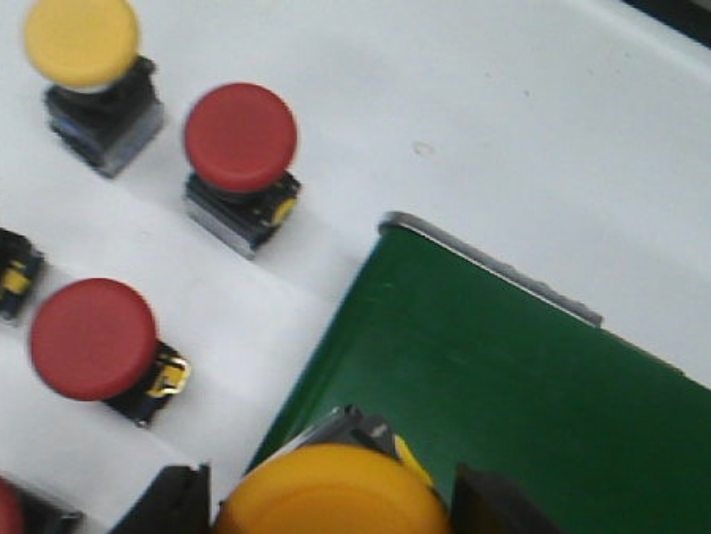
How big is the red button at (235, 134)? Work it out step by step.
Physical span ≈ 3.6 cm
Edges: (191, 112), (290, 162)
Apparent span = sqrt((290 - 191)^2 + (162 - 112)^2) = 111 px
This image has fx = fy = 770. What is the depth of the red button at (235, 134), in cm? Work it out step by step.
Depth = focal length * physical span / apparent span = 770 * 3.6 / 111 = 25.0 cm
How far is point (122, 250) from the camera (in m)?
0.315
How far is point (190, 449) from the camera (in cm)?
30.1
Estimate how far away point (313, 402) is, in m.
0.242
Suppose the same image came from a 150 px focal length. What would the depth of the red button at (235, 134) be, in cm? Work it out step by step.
Depth = focal length * physical span / apparent span = 150 * 3.6 / 111 = 4.9 cm
